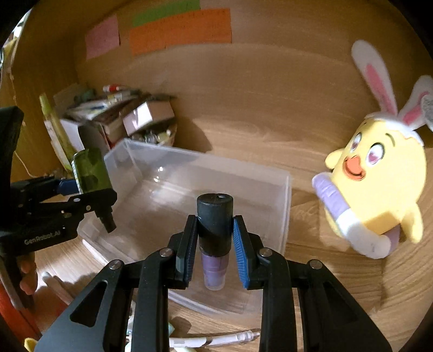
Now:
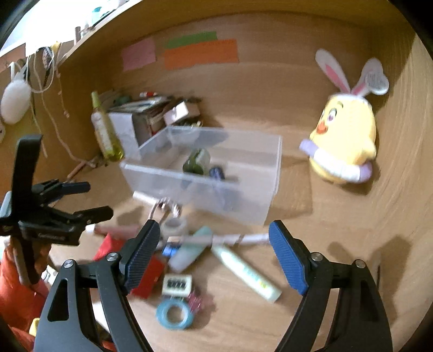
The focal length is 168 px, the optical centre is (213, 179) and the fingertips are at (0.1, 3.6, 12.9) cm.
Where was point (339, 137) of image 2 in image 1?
[379, 196]
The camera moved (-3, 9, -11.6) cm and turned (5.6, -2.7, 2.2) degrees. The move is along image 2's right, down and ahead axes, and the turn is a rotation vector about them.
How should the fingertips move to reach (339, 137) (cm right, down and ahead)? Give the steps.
Same point in image 1: (379, 196)
Lens distortion: too large to triangulate
Estimated depth ≈ 21.3 cm
Right of the camera ≈ 20.8 cm
Down from the camera ≈ -7.0 cm
Offset = (right, down, depth) - fingertips = (20.8, -7.0, 21.3) - (0.1, 3.6, 12.9) = (20.7, -10.6, 8.4) cm
Is that point where the fingertips would close? no
